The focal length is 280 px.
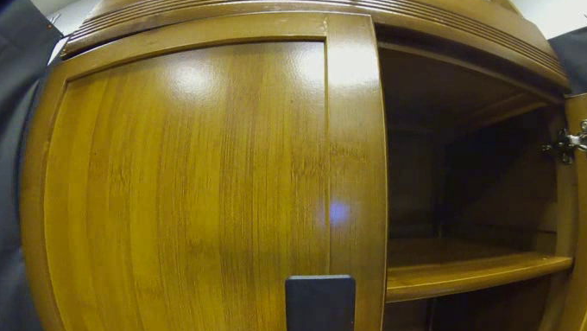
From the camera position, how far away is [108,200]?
0.477 ft

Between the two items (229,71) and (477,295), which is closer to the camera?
(229,71)

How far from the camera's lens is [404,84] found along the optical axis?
0.284m

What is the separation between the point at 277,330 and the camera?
0.135 metres

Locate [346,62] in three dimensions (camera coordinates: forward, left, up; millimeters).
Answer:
(169, -33, 78)

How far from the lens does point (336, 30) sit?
0.175 m

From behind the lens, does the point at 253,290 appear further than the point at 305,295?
Yes

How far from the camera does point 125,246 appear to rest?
140 millimetres

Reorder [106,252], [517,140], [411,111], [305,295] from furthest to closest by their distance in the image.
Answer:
[411,111] → [517,140] → [106,252] → [305,295]

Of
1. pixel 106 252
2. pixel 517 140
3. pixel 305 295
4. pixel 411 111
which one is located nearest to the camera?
pixel 305 295

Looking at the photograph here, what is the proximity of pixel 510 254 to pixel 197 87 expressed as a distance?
1.233 ft

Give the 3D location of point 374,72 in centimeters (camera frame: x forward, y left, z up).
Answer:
(16.6, -5.0, 7.1)

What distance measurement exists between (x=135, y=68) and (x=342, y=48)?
141 mm

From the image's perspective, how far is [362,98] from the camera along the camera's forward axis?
163mm

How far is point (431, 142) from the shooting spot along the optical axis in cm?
52.4

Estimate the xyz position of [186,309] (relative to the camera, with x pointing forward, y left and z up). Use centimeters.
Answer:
(13.4, 6.6, -9.3)

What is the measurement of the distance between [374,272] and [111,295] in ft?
0.555

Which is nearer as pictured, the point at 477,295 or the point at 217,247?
the point at 217,247

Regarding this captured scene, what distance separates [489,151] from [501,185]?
0.224 feet

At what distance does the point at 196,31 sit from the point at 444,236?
0.536 m

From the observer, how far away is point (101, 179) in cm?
14.8

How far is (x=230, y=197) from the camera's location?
0.151 meters

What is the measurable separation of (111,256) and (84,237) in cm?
2.7
